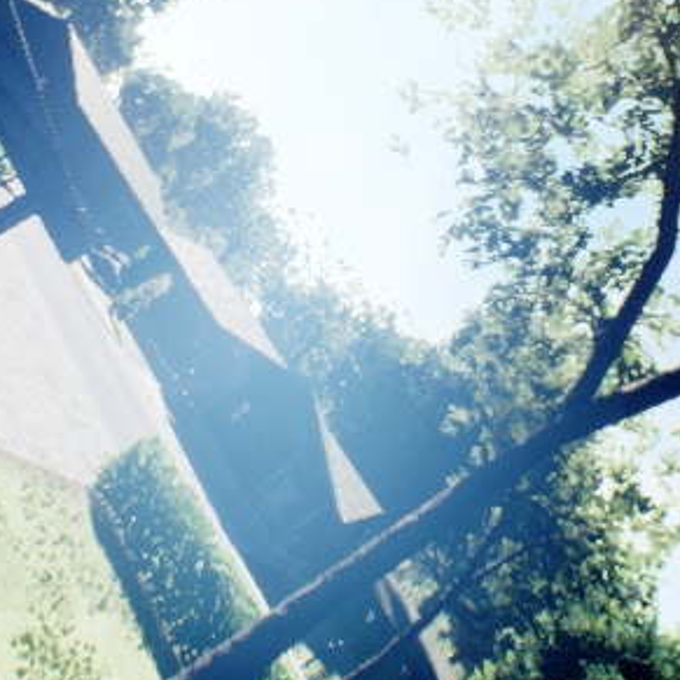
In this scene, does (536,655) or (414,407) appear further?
(536,655)

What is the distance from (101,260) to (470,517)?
40657mm

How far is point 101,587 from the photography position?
14.5m

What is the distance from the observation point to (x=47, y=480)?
586 inches

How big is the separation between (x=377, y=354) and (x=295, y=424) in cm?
2376

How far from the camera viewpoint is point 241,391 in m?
45.7

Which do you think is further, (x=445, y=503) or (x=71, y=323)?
(x=71, y=323)

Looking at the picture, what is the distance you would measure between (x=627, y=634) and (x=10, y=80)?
3153 inches

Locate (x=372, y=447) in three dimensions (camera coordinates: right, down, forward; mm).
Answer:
(2348, 7802, 62920)

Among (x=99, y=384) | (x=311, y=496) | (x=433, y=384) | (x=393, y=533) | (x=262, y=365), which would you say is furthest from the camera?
(x=433, y=384)

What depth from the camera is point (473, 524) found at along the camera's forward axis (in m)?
71.5

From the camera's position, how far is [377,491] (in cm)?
6021

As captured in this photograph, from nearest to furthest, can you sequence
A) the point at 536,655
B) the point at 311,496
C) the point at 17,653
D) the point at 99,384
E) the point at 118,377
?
1. the point at 17,653
2. the point at 99,384
3. the point at 118,377
4. the point at 311,496
5. the point at 536,655

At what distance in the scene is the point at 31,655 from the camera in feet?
34.5

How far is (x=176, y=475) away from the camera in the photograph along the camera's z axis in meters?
18.1

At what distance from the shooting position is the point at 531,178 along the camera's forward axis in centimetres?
1688

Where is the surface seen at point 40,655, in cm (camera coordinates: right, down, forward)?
(-402, 403, 1073)

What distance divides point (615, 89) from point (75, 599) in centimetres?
1427

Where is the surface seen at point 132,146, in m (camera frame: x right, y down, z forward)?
(-16.77, -15.72, 57.12)

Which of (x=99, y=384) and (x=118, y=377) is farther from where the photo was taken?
(x=118, y=377)

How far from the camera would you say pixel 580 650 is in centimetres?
7544

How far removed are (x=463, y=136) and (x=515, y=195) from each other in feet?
15.4

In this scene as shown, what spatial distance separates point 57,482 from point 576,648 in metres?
71.1
